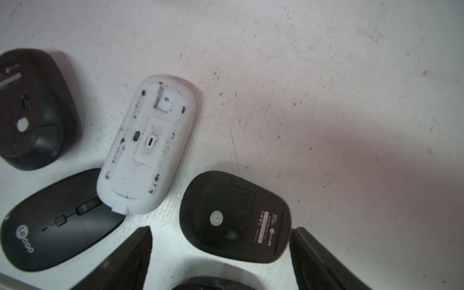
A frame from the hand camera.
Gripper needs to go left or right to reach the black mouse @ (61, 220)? Easy: left.
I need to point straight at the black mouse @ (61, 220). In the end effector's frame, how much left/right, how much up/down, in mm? The gripper should go 136mm left and 25mm down.
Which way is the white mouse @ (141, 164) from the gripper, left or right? The white mouse @ (141, 164)? left.
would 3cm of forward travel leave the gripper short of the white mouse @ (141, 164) Yes
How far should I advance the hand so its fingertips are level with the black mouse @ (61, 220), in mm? About 31mm.
